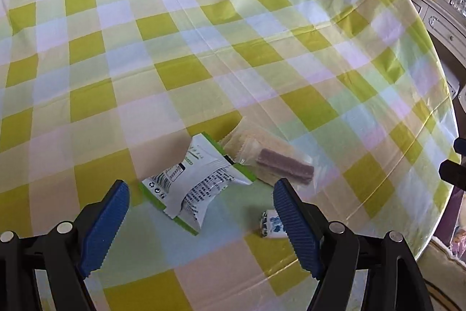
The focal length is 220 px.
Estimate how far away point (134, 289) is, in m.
0.122
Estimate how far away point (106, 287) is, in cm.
12.0
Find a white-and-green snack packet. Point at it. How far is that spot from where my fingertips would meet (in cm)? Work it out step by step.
Where the fingertips would meet: at (202, 183), depth: about 13.1 cm
White-and-green snack packet: at (184, 190), depth: about 14.7 cm
Forward = object depth - fingertip depth = 14.7 - 13.1 = 1.6 cm
Right of the fingertips: about -1.2 cm
Down from the fingertips: about 1.0 cm
Straight-line distance = sqrt(forward^2 + right^2 + down^2) = sqrt(1.6^2 + (-1.2)^2 + 1.0^2) = 2.2 cm
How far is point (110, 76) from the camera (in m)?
0.258
